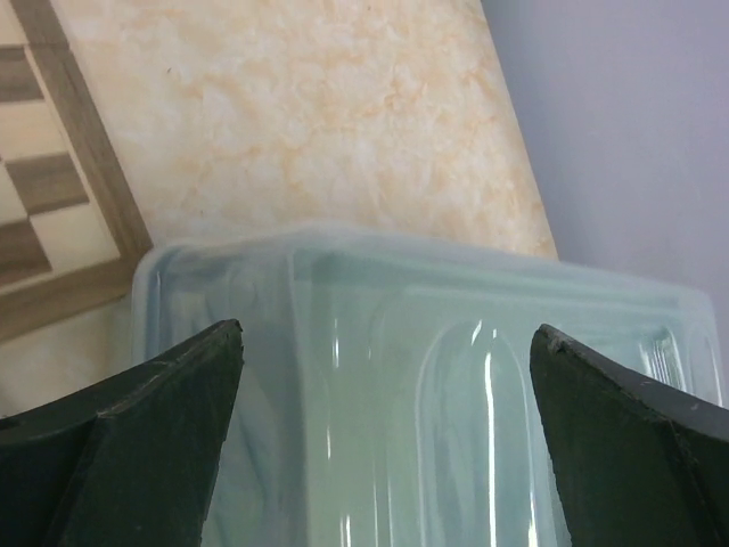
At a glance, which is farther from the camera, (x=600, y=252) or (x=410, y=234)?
(x=600, y=252)

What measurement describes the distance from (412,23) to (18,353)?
482 millimetres

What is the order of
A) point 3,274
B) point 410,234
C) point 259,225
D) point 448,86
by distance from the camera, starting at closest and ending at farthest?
point 3,274 < point 259,225 < point 410,234 < point 448,86

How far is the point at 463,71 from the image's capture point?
0.588 meters

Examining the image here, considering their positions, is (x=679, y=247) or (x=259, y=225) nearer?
(x=259, y=225)

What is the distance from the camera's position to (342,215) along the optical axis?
430mm

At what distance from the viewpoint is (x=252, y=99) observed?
389mm

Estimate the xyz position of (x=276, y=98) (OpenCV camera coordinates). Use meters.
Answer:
(-0.072, -0.142, 0.403)

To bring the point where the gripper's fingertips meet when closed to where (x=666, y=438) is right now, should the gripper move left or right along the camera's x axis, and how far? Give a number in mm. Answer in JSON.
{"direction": "right", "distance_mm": 42}

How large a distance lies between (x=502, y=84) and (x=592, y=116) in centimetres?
12.9

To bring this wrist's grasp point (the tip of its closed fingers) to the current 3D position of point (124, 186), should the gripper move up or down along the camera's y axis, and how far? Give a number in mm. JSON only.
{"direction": "up", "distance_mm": 70}

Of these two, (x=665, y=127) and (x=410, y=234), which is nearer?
(x=410, y=234)

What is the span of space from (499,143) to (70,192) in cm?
49.4

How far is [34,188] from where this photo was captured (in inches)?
10.32

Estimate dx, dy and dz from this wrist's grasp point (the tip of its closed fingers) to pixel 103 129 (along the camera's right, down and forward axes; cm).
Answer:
(-15.7, -10.3, 13.9)

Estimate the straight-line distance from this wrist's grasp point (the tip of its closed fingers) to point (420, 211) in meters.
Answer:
0.363

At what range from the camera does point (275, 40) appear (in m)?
0.412

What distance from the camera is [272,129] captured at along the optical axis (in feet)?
1.299

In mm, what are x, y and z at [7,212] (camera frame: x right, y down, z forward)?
(-180, -31, 253)

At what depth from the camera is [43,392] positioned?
10.70 inches

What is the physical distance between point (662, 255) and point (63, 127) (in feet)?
2.190

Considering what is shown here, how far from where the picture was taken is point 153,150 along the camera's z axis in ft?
1.084

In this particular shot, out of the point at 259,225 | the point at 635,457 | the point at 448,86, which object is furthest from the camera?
the point at 448,86

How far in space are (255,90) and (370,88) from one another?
0.132 metres

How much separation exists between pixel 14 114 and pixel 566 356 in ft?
0.955

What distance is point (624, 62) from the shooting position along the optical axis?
60.2cm

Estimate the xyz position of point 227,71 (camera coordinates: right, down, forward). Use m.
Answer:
(-0.104, -0.154, 0.377)
